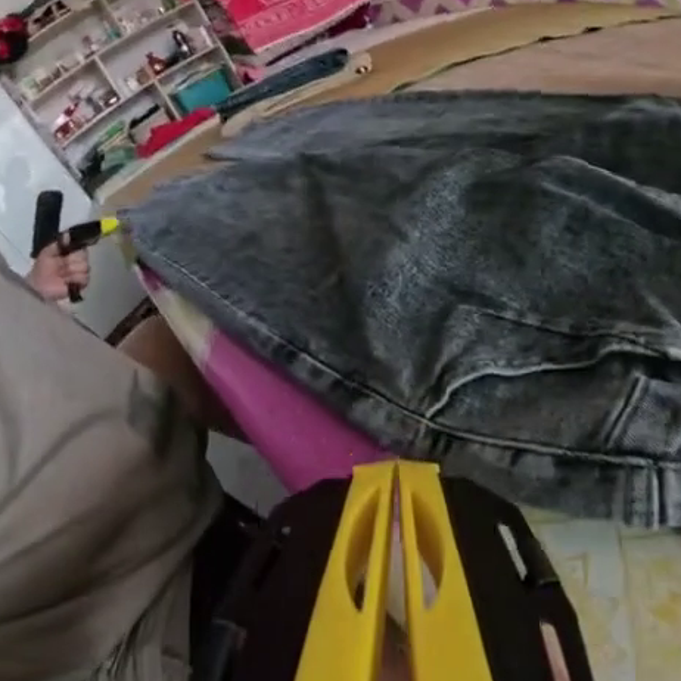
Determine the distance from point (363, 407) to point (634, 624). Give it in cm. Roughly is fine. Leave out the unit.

21

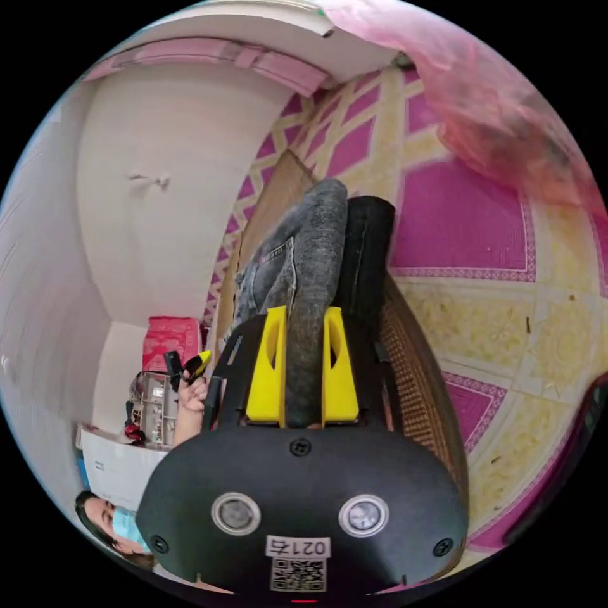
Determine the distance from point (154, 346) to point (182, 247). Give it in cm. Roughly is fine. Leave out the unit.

192

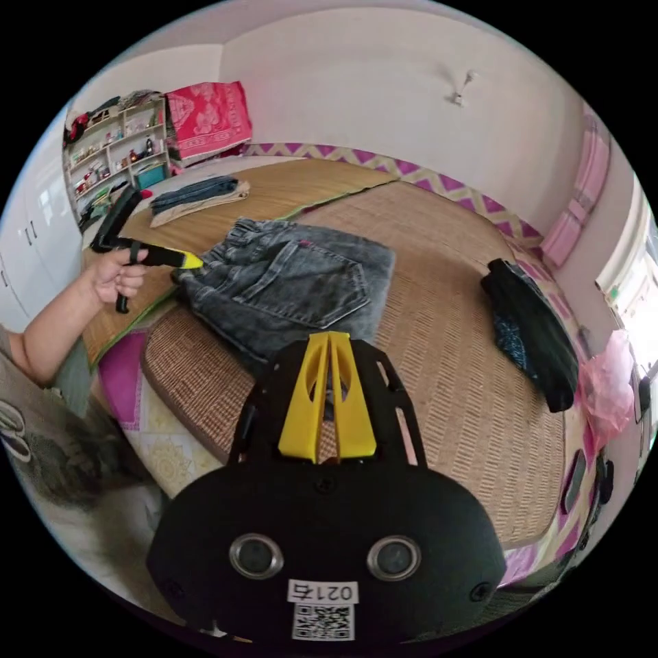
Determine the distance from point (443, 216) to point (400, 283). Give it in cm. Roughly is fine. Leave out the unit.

87

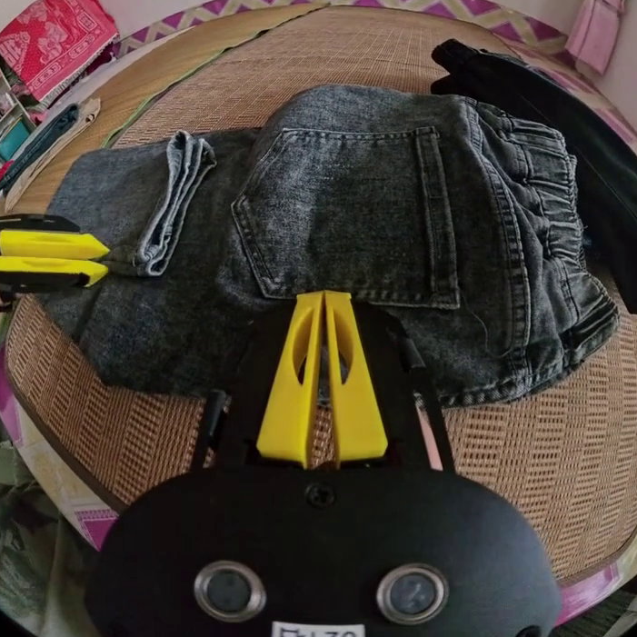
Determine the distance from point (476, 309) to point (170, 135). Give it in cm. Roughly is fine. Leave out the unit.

57

